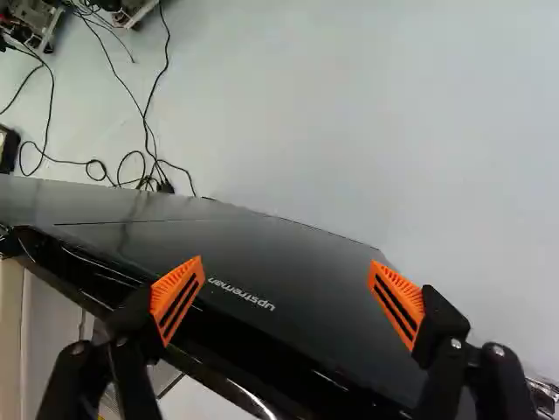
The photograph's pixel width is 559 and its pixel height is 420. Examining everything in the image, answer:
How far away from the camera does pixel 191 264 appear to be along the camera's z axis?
0.531 ft

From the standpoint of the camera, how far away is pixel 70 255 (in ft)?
0.685

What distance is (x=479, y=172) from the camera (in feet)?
2.473

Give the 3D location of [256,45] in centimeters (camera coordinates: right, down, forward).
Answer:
(-14.9, -82.6, 98.8)

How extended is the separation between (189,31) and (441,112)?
50.98 inches

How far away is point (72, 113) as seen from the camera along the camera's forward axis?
1.372 meters

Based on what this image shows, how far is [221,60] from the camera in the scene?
1042 mm

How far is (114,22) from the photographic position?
1121 mm

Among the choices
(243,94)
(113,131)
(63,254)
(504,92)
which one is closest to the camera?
(63,254)

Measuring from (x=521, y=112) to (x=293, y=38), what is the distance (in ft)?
3.089

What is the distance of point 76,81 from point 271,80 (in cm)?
143.0

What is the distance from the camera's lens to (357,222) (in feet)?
2.873

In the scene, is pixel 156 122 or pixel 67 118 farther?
pixel 67 118

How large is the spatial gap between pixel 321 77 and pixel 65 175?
1.790 meters

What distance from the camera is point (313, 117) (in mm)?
922

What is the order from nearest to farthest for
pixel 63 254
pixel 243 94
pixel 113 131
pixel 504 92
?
pixel 63 254
pixel 504 92
pixel 243 94
pixel 113 131

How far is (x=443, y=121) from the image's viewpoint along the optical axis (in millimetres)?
783

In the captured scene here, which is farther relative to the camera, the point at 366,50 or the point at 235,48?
the point at 235,48

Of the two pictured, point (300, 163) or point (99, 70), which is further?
point (99, 70)

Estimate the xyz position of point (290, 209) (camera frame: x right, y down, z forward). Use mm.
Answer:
(13, -40, 956)

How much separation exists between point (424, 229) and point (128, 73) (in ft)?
5.840

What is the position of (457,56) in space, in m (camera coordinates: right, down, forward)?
(0.640, -0.610, 0.764)

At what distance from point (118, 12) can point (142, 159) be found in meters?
0.800
